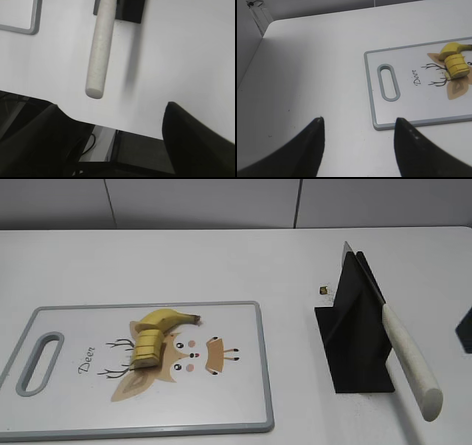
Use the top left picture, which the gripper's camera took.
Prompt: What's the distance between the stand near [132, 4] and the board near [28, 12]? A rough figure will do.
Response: about 17cm

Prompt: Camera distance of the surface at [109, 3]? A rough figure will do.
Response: about 18cm

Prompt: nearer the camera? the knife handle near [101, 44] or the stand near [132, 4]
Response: the knife handle

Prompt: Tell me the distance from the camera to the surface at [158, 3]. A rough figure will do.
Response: about 31cm

